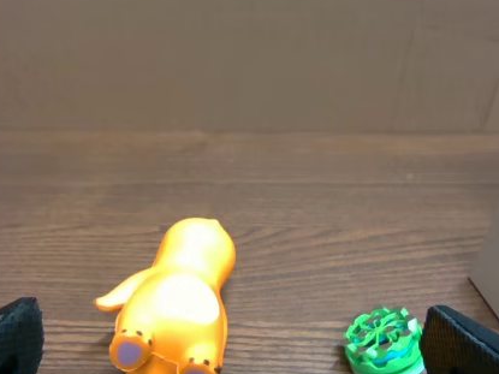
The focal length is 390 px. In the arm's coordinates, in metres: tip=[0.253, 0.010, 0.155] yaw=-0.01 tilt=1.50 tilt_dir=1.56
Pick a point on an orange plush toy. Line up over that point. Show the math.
Orange plush toy: pixel (167, 346)
Where the gripper would land: below the image
Error right in the image ≈ -0.034 m
Error up in the image ≈ 0.071 m
Image right, in the arm's axes = (cos(yaw), sin(yaw)) = (cos(-0.01), sin(-0.01)) = (1.000, -0.010)
Image up, in the arm's axes = (-sin(yaw), cos(yaw)) = (0.010, 1.000)
Move = error right * image right + error up * image up = -0.034 * (1.000, -0.010) + 0.071 * (0.010, 1.000) = (-0.033, 0.071) m
Target = tip + move = (0.253, 0.010) + (-0.033, 0.071) = (0.220, 0.081) m
Length of the move = sqrt((-0.033)^2 + 0.071^2) = 0.078 m
Lined up before the move (within 0.02 m)? 0.078 >= 0.02, so no
